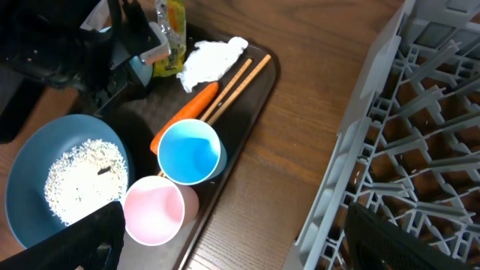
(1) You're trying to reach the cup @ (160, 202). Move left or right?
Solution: left
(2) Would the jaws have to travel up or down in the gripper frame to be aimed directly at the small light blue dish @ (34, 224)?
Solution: down
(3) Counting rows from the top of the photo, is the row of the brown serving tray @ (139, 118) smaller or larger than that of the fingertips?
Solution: smaller
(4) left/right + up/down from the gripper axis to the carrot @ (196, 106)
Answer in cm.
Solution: 6.3cm left; 4.1cm down
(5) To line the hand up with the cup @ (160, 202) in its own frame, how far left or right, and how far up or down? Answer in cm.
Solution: 9.4cm left; 12.8cm down
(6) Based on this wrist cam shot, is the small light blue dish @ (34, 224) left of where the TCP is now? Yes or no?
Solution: yes
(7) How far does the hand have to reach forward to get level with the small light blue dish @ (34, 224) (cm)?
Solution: 19.3cm
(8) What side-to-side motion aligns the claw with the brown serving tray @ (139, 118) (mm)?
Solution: 163mm left
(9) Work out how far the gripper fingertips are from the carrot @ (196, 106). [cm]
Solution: 28.2cm
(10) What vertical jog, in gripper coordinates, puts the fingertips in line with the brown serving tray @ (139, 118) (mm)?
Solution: 71mm down
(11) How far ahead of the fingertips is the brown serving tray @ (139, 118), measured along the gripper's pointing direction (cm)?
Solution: 29.7cm
